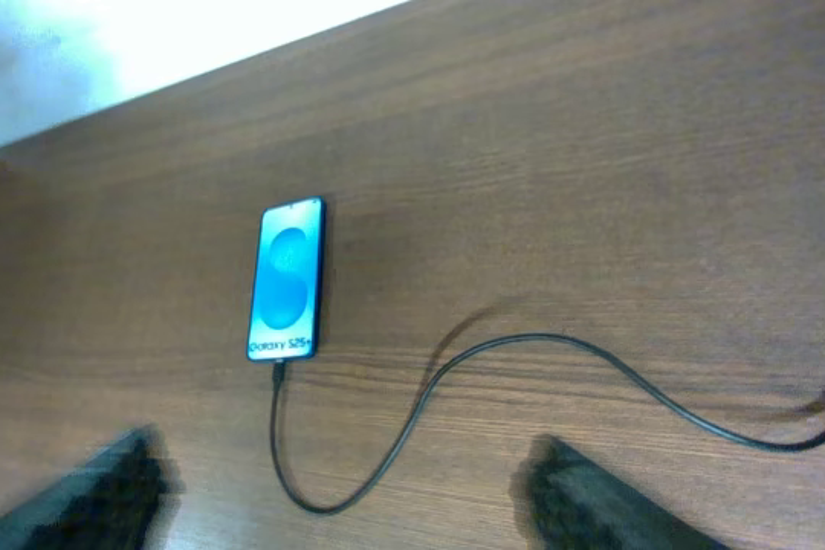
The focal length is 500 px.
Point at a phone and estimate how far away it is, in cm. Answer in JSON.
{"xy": [291, 228], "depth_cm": 49.3}
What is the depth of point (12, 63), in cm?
70.5
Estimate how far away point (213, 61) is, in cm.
66.2
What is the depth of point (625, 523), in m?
0.064
